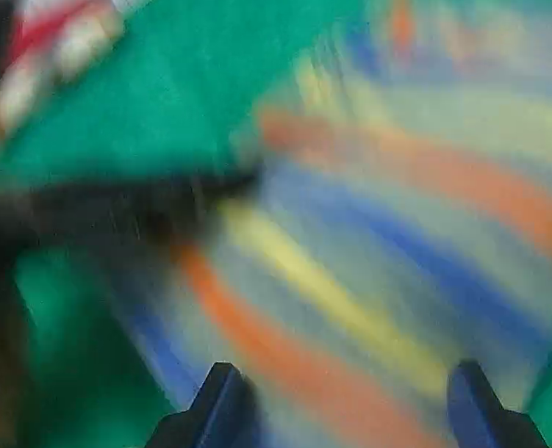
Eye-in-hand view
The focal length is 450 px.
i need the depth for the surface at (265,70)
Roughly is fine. About 32 cm
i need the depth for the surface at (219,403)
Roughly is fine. About 10 cm
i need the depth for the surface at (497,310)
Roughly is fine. About 11 cm
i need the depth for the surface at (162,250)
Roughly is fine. About 18 cm
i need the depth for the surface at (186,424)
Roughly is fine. About 9 cm
